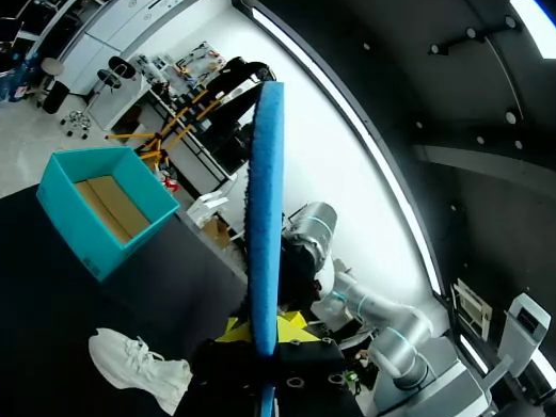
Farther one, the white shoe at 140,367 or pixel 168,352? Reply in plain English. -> From the camera's viewpoint, the farther of the white shoe at 140,367 and pixel 168,352 is pixel 168,352.
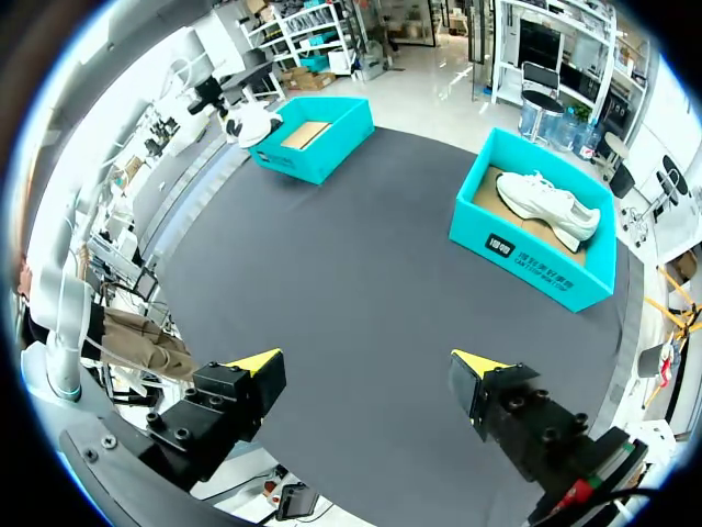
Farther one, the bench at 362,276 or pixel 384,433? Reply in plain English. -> From the camera's viewpoint, the farther of the bench at 362,276 and pixel 384,433 is the bench at 362,276.
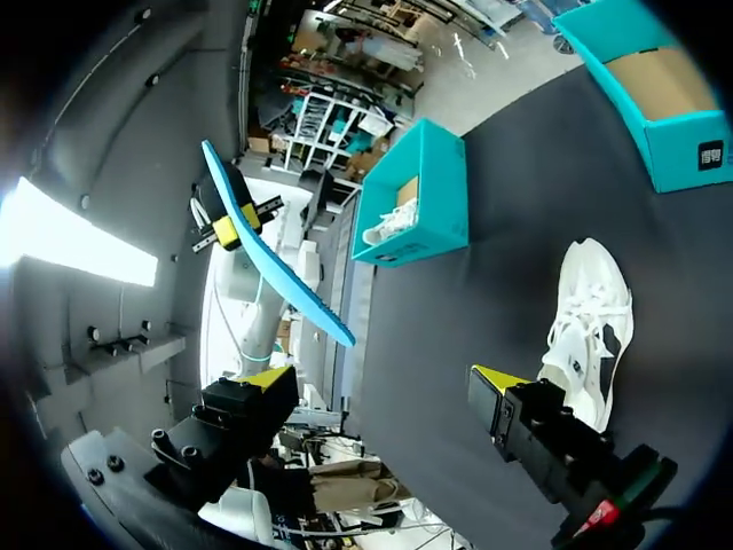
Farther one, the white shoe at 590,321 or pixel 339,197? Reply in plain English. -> From the camera's viewpoint, the farther of the white shoe at 590,321 and pixel 339,197 is pixel 339,197.
